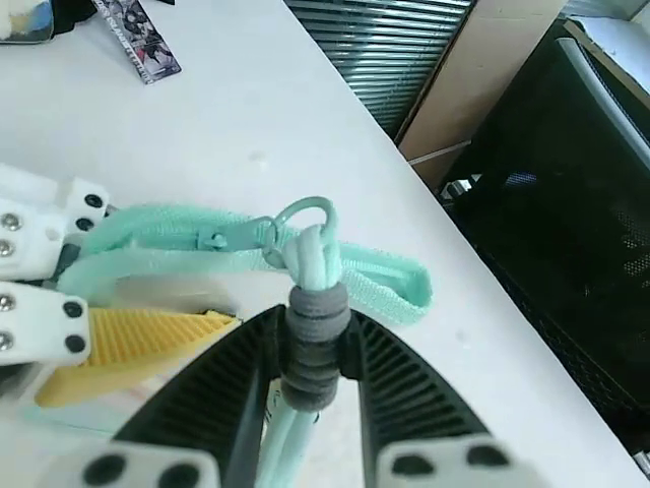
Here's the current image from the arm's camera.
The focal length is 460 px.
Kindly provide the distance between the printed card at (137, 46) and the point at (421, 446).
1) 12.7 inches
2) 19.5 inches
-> 2
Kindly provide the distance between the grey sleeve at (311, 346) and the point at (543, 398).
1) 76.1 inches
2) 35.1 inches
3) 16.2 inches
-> 3
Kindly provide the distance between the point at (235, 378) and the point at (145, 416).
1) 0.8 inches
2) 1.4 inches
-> 1
